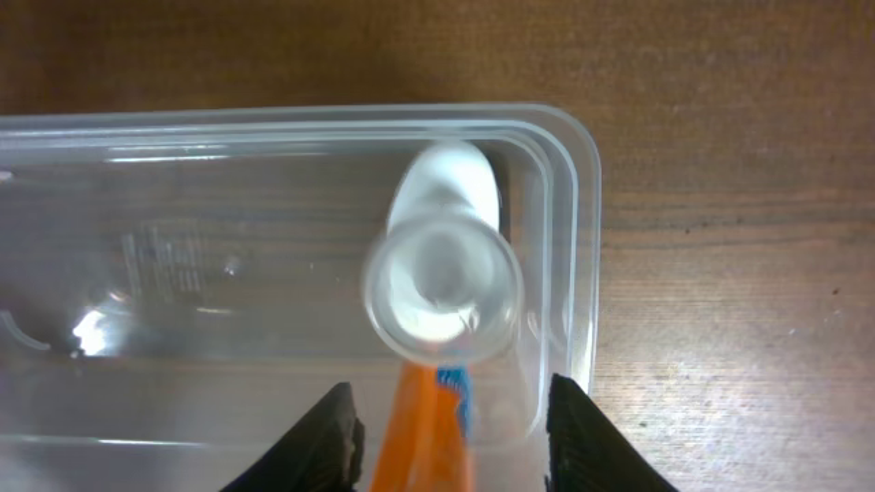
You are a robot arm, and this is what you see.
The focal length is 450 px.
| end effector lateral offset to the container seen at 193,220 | 12.8 cm to the left |
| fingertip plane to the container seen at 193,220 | 14.6 cm |
